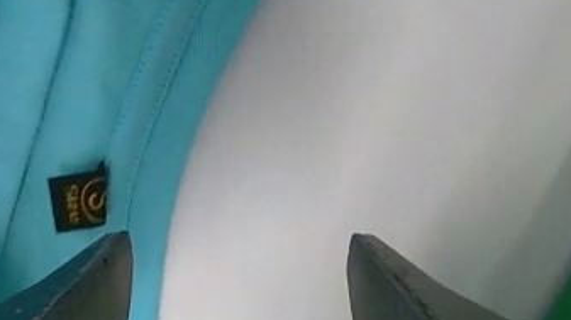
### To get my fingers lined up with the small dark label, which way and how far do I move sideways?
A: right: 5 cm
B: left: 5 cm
B: left: 5 cm

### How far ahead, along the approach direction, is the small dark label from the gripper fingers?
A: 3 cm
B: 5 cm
A: 3 cm

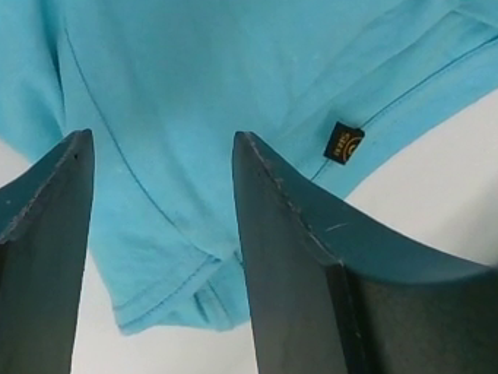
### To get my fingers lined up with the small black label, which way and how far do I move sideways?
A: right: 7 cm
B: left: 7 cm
A: right: 7 cm

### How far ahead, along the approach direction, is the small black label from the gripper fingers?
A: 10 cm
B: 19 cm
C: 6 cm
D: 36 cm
C: 6 cm

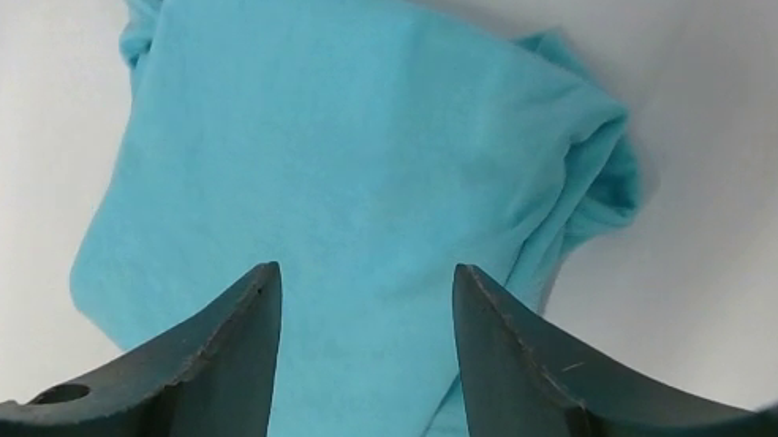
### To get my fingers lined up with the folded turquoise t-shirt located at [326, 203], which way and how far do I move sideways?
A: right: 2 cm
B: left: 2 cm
B: left: 2 cm

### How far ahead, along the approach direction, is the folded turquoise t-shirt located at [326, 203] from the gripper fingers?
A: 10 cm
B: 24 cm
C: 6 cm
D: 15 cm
A: 10 cm

